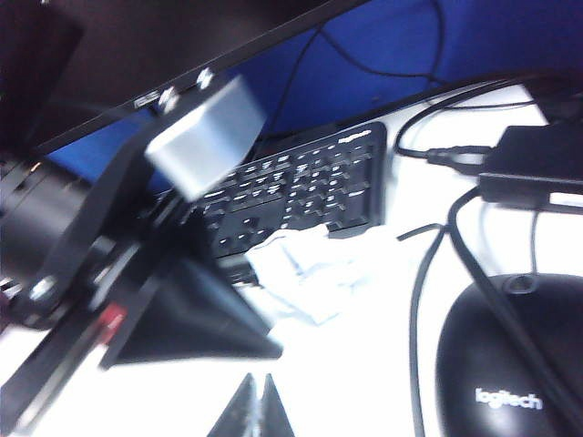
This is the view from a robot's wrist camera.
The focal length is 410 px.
### Are you pointing at the crumpled paper ball seen at 310,266 closely enough that the miss is under 40 millimeters? Answer yes or no.
No.

### Tell me the sideways offset of the black mouse seen at 510,365 relative to the end effector. (Unit: millimeters)
Estimate: 84 millimeters right.

### Give the along-axis distance from the fingertip plane to the crumpled paper ball seen at 310,266. (Unit: millimeters)
125 millimeters ahead.

### From the camera, how far is the black mouse seen at 510,365 in millimeters?
It's roughly 148 millimeters from the lens.

